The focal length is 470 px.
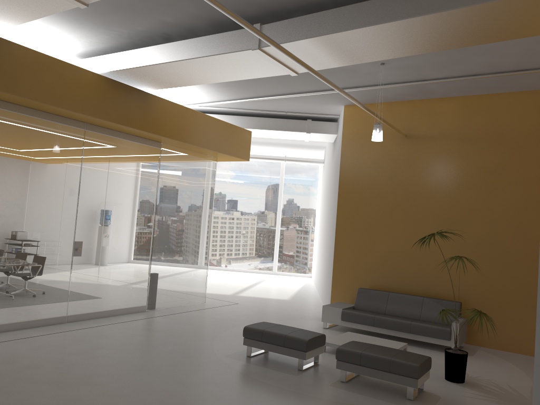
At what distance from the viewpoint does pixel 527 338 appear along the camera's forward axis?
7799 mm

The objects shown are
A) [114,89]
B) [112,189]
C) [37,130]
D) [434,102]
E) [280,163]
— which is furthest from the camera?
[280,163]

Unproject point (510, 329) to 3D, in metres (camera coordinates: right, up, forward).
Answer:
(4.09, -2.16, 7.94)

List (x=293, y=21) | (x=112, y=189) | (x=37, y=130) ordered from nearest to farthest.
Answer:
(x=293, y=21) < (x=37, y=130) < (x=112, y=189)

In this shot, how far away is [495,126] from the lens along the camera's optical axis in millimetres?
8342

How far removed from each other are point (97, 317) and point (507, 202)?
738 centimetres

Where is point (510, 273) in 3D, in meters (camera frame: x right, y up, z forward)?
(4.12, -1.22, 8.02)

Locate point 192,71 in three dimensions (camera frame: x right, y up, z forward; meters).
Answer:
(-1.16, 1.96, 6.99)

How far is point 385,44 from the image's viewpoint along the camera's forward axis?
5502mm

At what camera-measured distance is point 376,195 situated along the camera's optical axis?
941 centimetres

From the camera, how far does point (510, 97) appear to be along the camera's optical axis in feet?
27.1

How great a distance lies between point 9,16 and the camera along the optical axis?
5695 mm

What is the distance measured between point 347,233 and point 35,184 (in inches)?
230

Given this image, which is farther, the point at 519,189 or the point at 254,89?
the point at 254,89

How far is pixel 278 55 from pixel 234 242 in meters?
12.5

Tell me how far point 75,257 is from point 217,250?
1044 cm

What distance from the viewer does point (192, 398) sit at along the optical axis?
15.6ft

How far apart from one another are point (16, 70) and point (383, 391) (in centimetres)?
621

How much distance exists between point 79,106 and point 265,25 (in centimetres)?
318

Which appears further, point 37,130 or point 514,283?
point 514,283

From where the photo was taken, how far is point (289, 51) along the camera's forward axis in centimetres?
533

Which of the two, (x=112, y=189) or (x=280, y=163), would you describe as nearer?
(x=112, y=189)

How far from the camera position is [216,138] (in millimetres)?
9823
